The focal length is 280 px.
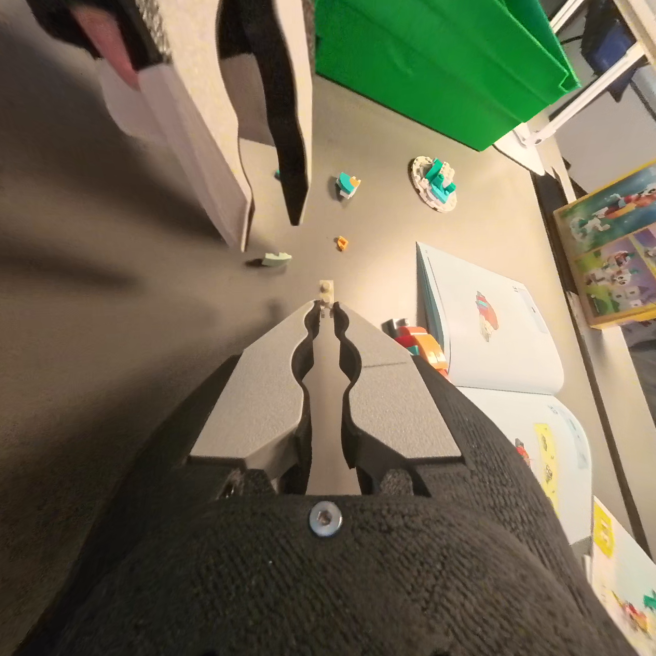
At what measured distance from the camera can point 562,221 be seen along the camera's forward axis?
428 mm

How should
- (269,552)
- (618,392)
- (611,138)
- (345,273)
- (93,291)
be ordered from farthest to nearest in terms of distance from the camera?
(611,138), (618,392), (345,273), (93,291), (269,552)

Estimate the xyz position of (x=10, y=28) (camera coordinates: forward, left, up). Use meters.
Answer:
(0.134, 0.155, 0.146)

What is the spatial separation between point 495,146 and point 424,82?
207 millimetres

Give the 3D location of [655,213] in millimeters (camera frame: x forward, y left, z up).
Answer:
(341, -406, 142)

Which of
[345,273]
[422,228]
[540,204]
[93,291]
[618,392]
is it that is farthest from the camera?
[540,204]

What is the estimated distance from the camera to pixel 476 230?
0.307 metres

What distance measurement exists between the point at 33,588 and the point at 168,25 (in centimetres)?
17.4

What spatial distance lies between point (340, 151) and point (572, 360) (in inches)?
13.78

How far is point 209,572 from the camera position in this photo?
4.4cm

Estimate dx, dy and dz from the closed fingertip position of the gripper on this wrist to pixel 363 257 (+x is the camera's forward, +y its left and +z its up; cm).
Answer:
(5.4, -2.7, 4.0)

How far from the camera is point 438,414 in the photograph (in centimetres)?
7.5

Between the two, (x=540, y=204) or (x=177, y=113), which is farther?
(x=540, y=204)

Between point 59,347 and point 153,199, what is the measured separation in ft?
0.276

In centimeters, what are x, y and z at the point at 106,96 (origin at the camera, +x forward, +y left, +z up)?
(10.6, 8.6, 8.9)

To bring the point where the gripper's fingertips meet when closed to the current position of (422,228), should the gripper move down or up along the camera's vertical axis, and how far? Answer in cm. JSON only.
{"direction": "up", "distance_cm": 7.9}

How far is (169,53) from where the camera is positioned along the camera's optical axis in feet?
0.247

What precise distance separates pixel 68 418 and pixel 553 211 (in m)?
0.619

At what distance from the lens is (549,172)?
0.502m

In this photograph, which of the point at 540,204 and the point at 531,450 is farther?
the point at 540,204

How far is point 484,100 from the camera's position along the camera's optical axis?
0.957ft

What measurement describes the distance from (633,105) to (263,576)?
4065mm

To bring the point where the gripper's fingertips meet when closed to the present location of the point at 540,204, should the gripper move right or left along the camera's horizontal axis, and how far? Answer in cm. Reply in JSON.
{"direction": "right", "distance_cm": 33.5}

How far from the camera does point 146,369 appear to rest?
0.398 ft

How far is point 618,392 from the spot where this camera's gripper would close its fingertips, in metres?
0.456

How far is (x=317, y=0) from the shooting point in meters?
0.193
